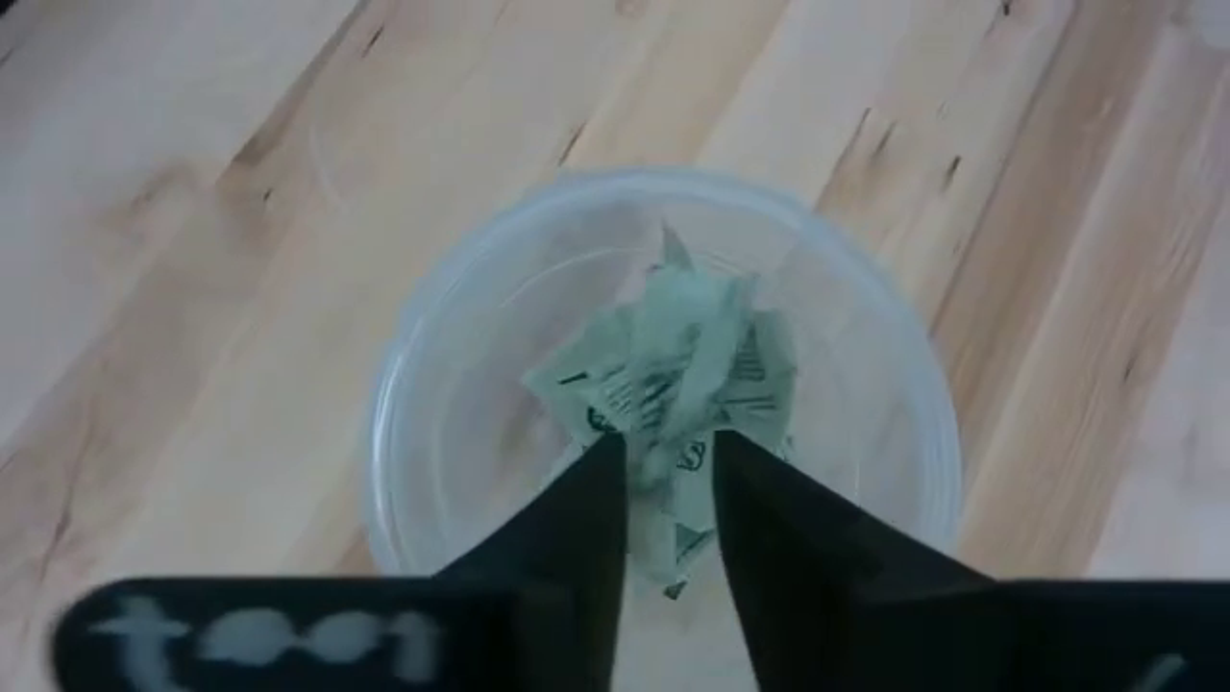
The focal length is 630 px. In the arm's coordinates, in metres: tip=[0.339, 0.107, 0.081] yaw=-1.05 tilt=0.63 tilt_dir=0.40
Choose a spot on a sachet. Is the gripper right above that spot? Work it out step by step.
Sachet: at (671, 375)
Spot straight below the gripper: (666, 468)
Gap right in the picture: about 0.001 m
Gap up in the picture: about 0.017 m
Picture right, in the arm's axes = (cos(yaw), sin(yaw)) = (cos(-1.05), sin(-1.05)) = (0.498, -0.867)
Picture up, in the arm's axes = (-sin(yaw), cos(yaw)) = (0.867, 0.498)
Move = gap right * picture right + gap up * picture up = 0.001 * (0.498, -0.867) + 0.017 * (0.867, 0.498) = (0.015, 0.008) m
Goal = tip + move = (0.339, 0.107) + (0.015, 0.008) = (0.354, 0.115) m
Length of the move = sqrt(0.015^2 + 0.008^2) = 0.017 m
Lined up (within 0.02 m)? 0.017 < 0.02, so yes
